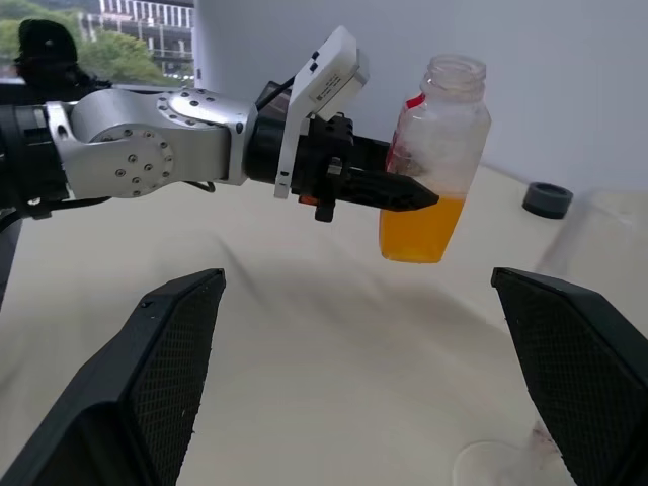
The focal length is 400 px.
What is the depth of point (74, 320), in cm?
30.2
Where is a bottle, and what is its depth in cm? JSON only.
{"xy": [443, 124], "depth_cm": 26.8}
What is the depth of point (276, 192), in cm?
29.7
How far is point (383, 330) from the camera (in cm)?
32.9
